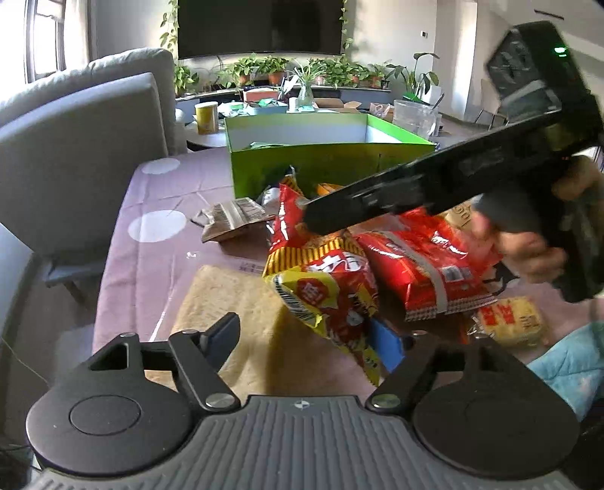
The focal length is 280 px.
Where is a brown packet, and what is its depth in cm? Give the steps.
Position in the image: (233, 218)
Endpoints: (202, 229), (261, 205)
Span in the image = √((261 - 202)² + (229 - 205)²) = 64 px
Physical span ≈ 6.1 cm
Depth = focal length × physical span / span in the image = 280 × 6.1 / 64 = 26.7 cm
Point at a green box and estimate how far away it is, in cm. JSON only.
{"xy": [325, 165], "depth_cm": 30.2}
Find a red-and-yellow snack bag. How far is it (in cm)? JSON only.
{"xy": [332, 297], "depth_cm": 13.5}
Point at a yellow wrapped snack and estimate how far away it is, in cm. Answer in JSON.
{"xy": [509, 317], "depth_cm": 17.3}
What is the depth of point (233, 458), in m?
0.041
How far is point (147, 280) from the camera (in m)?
0.216
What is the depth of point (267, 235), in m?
0.268
